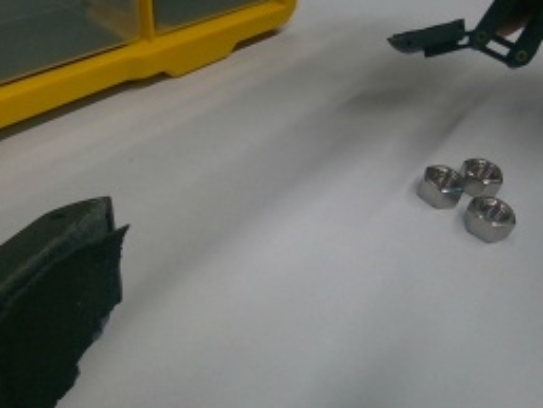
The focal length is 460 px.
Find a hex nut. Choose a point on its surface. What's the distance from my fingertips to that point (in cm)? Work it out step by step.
Where the fingertips would meet: pixel (338, 214), depth ≈ 11.4 cm
Hex nut: pixel (482, 174), depth ≈ 24.6 cm
Forward = object depth - fingertip depth = 24.6 - 11.4 = 13.2 cm
Right of the fingertips ≈ 8.9 cm
Down from the fingertips ≈ -1.3 cm
Total distance = sqrt(forward^2 + right^2 + down^2) = sqrt(13.2^2 + 8.9^2 + (-1.3)^2) = 16.0 cm
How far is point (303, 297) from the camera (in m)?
0.189
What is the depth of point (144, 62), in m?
0.273
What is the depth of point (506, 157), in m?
0.287
